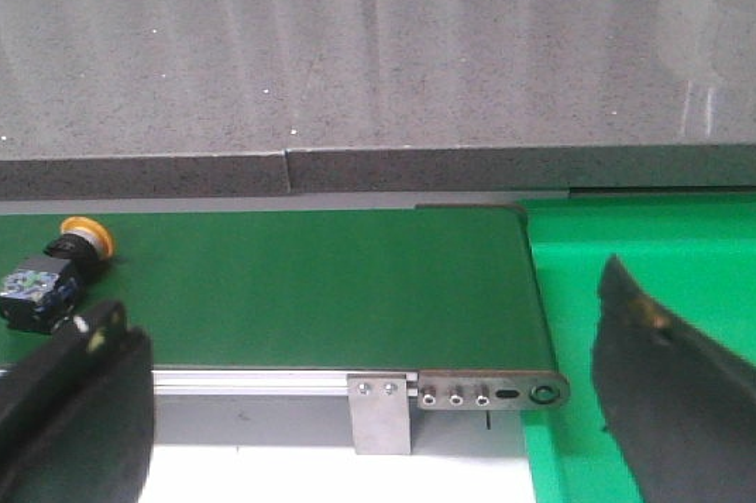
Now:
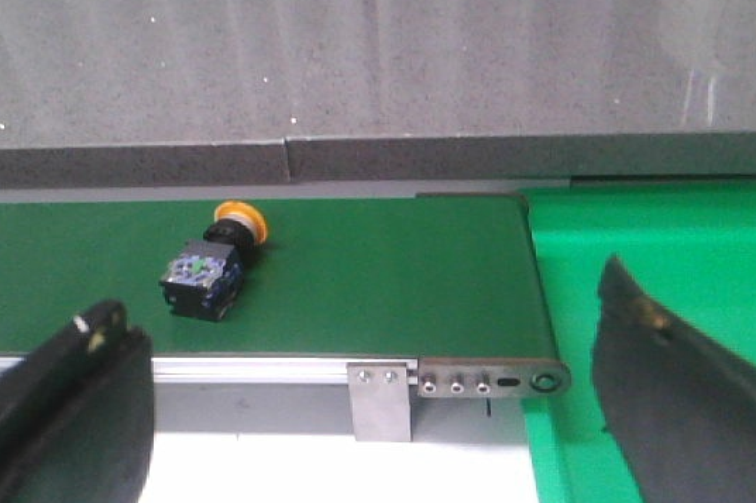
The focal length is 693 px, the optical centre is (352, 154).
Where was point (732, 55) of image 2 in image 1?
[729, 67]
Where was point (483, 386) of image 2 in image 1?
[482, 398]
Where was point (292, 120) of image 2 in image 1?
[292, 131]
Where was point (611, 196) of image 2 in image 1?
[609, 207]
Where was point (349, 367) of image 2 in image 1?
[349, 378]
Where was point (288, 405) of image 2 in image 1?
[288, 417]
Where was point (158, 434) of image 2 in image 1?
[158, 446]
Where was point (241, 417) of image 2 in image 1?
[241, 429]
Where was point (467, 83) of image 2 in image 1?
[466, 95]
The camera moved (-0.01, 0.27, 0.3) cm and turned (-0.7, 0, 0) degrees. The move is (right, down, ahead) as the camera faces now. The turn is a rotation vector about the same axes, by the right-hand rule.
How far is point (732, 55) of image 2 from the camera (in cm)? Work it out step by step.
Same point in image 1: (729, 67)
Lens distortion: small
Without the rotation = (729, 67) rotated by (0.7, 0, 0) degrees = (730, 58)
Parallax in y = 58 - 55 = 3 px, too small to triangulate
Depth by eye ~ 60.8 cm
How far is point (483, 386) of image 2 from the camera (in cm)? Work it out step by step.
Same point in image 1: (482, 398)
Lens distortion: small
Without the rotation = (482, 398) rotated by (0.7, 0, 0) degrees = (481, 389)
Parallax in y = 389 - 386 = 3 px, too small to triangulate
Depth by eye ~ 37.6 cm
